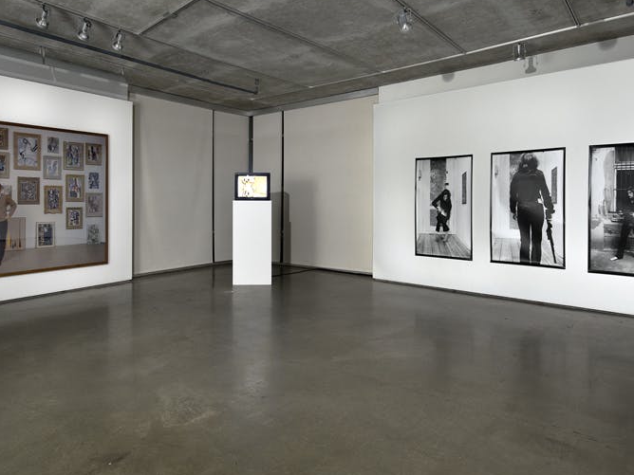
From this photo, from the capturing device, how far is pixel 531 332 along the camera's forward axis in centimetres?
575

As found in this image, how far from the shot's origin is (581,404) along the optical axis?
3.66 metres

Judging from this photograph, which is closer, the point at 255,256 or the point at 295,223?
the point at 255,256

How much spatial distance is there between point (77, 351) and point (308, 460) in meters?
3.22

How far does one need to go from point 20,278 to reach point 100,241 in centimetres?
151

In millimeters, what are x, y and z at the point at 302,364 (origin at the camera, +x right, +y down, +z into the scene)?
(-148, 1247, 4485)

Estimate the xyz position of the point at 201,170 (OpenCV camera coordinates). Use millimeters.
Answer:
(-2819, -1634, 11224)

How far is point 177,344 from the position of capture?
5.06 metres

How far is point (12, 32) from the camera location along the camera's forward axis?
6597 mm

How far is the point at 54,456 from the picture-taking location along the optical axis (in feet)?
9.08

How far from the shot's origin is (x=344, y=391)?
3861 mm

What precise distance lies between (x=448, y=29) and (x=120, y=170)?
6.26 m

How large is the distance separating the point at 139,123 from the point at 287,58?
3815 millimetres

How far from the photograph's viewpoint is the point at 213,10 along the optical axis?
19.6 ft

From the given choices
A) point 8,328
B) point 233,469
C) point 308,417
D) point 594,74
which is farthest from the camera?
point 594,74

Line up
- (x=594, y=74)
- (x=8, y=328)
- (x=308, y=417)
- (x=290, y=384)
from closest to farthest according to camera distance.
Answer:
(x=308, y=417), (x=290, y=384), (x=8, y=328), (x=594, y=74)

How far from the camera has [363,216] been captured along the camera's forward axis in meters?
10.3

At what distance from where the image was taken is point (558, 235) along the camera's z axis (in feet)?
23.7

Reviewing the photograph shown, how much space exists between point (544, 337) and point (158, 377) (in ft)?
14.4

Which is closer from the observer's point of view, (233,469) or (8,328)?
(233,469)

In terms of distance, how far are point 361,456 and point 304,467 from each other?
0.38 meters

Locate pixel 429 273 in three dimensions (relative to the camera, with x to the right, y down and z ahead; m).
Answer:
(2.10, 0.68, 8.72)
